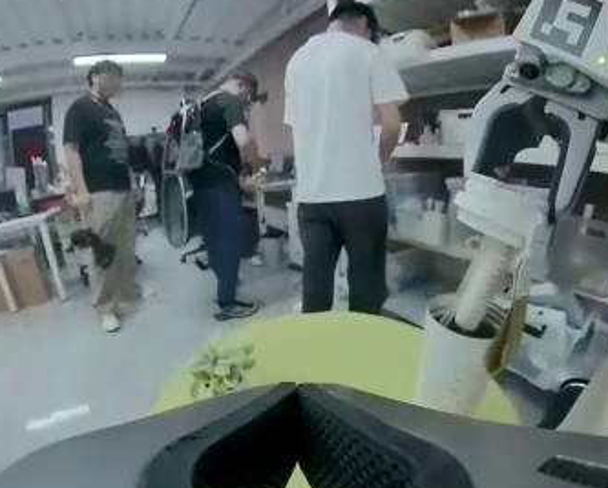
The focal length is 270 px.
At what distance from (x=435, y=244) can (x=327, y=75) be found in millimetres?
838

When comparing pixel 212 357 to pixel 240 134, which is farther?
pixel 240 134

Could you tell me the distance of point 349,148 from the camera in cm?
97.1

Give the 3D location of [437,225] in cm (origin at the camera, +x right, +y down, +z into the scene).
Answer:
(58.9, -8.1, 116.6)

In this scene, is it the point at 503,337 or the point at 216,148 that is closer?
the point at 503,337

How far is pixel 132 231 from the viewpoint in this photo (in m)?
1.74

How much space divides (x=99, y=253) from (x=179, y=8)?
2919 millimetres

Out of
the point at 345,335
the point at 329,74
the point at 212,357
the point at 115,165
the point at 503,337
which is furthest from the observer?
the point at 115,165

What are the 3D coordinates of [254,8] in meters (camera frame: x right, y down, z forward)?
(-0.560, -2.849, 2.718)

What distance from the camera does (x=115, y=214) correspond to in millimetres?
1570

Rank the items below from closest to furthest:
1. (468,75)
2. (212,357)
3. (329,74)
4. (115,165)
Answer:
(212,357) → (329,74) → (468,75) → (115,165)

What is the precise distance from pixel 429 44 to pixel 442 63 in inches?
7.44

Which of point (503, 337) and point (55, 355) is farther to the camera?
point (55, 355)

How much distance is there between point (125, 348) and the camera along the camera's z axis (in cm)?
142.7

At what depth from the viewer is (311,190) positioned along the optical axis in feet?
3.48

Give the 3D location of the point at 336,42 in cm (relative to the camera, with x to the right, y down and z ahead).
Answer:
(12.6, -73.4, 88.3)

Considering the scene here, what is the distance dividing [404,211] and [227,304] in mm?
1213

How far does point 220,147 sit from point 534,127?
149.6 centimetres

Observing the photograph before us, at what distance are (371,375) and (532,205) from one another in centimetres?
34.0

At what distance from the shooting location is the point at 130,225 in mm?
1709

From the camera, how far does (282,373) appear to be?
0.42 meters

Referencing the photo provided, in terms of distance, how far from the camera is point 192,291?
215.2 cm

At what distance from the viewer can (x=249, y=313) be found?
1.79 m
